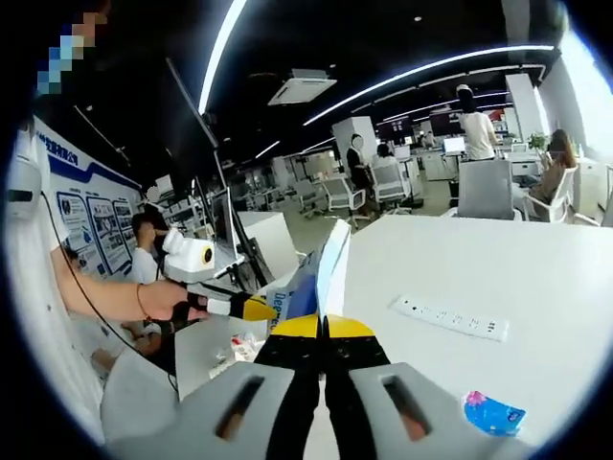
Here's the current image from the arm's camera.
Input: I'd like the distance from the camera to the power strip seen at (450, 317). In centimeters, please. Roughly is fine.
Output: 33 centimeters.
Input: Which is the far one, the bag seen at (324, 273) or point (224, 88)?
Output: Point (224, 88).
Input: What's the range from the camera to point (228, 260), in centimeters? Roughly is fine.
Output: 65 centimeters.
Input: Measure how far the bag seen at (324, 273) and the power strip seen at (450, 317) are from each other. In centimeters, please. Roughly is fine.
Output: 40 centimeters.
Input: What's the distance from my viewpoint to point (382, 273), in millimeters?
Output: 594 millimeters.
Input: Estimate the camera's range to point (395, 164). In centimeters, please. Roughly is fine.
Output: 270 centimeters.
